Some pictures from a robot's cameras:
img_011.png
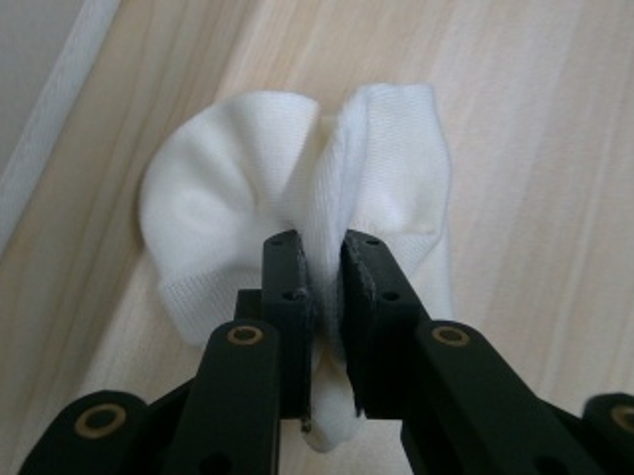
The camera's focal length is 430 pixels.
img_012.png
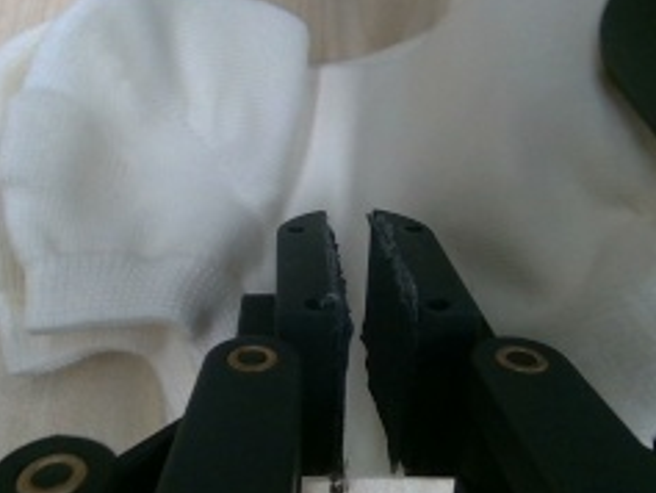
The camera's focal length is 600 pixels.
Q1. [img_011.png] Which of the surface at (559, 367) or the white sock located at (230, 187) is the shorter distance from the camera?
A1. Measured from the camera, the closer of the surface at (559, 367) and the white sock located at (230, 187) is the white sock located at (230, 187).

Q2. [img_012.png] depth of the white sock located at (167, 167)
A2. The depth of the white sock located at (167, 167) is 0.101 m.

